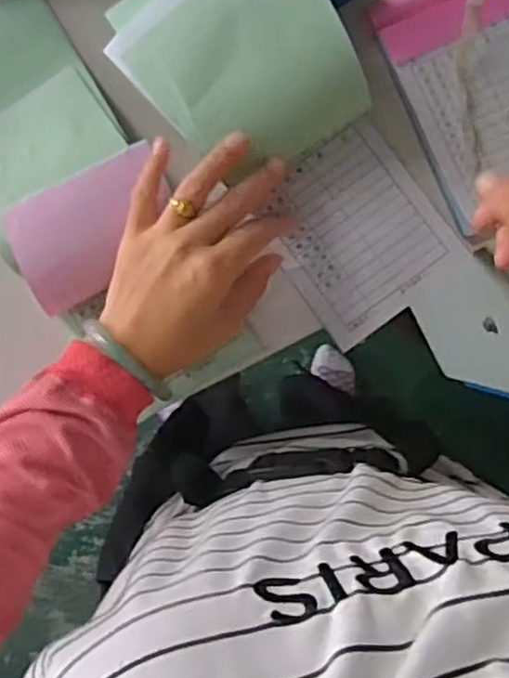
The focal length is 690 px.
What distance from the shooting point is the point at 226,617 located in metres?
0.22

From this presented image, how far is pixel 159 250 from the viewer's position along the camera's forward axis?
0.39 m

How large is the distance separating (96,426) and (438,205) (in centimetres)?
26.2

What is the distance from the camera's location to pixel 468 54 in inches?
17.46

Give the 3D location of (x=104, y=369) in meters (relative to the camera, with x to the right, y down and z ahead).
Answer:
(-0.084, 0.015, 0.384)

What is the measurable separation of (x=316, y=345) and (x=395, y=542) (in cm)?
104.1

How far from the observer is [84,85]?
445 millimetres

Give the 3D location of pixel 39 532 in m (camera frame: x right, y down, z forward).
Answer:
(-0.111, 0.098, 0.361)

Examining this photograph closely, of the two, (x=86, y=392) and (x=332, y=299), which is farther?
(x=332, y=299)

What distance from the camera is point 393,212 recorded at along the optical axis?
45.6 cm

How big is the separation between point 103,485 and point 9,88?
270 mm

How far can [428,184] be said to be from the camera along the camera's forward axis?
45.8 centimetres

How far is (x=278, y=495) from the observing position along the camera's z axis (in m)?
0.34

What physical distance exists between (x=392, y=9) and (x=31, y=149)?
0.849 ft

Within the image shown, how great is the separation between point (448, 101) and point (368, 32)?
0.239 feet

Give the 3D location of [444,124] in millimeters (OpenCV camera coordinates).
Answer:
(125, -143, 447)

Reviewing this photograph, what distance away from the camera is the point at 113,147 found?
0.43 m

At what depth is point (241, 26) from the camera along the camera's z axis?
41.2 cm

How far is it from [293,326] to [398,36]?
20.7 cm
